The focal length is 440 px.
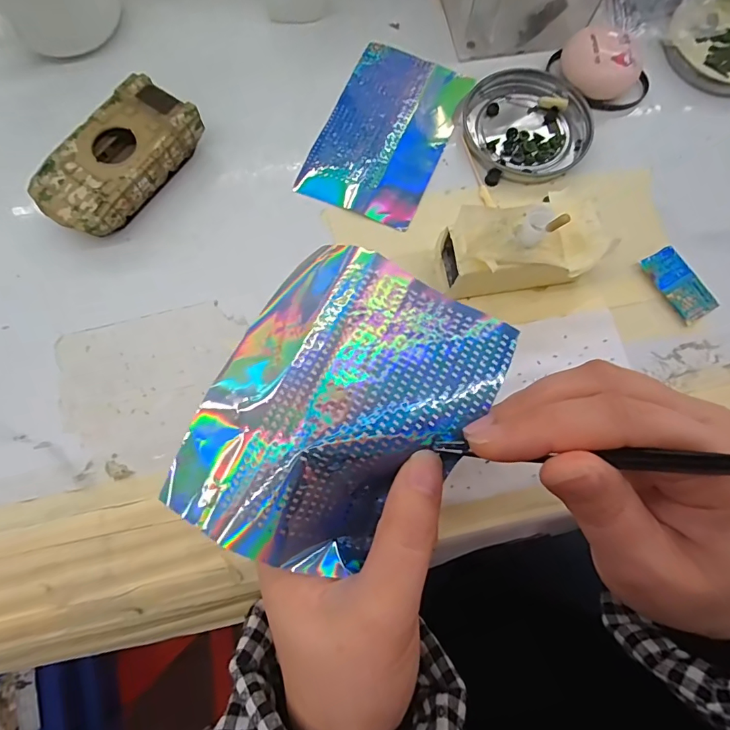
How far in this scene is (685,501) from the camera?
138mm

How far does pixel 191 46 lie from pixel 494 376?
305mm

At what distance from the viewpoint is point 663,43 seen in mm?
293

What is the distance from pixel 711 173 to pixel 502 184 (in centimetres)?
13.4

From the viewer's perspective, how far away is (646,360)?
245 millimetres

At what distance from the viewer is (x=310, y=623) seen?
15.3 cm

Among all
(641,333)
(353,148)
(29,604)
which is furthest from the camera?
(353,148)

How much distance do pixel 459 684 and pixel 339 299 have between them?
17.2cm

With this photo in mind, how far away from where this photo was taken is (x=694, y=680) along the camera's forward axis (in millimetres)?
178

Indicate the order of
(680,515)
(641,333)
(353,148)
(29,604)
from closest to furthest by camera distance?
(680,515) → (29,604) → (641,333) → (353,148)

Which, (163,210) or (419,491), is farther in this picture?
(163,210)

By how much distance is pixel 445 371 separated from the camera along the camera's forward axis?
0.551ft

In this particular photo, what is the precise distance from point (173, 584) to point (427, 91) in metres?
0.32

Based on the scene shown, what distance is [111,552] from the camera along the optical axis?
0.683ft

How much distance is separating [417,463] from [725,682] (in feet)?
0.49

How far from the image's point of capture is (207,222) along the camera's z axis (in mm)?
265

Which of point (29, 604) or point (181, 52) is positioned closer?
point (29, 604)

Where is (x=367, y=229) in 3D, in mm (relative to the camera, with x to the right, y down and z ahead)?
(1, -81, 262)

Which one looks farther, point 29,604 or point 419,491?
point 29,604

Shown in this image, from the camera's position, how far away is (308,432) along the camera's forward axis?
159 millimetres

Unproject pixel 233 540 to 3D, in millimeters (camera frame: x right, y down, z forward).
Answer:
(-46, 62, 155)

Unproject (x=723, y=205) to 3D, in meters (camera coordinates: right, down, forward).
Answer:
(0.221, -0.099, 0.271)

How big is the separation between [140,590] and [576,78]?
1.251ft
